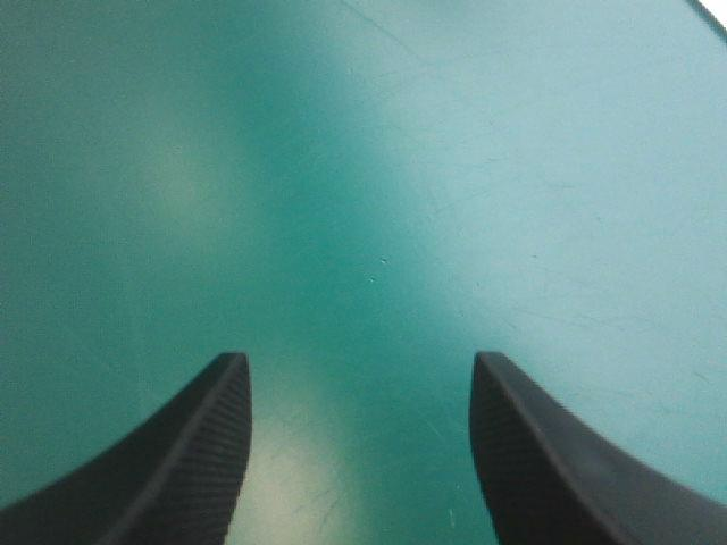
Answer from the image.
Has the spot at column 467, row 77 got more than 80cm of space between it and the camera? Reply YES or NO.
NO
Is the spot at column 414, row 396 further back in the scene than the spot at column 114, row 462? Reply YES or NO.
YES
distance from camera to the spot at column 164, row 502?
~7.2cm
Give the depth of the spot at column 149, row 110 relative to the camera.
~39.7cm
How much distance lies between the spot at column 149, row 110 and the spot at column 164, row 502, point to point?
~37.0cm
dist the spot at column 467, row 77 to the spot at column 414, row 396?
~19.4cm
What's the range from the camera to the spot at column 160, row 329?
~36.4cm
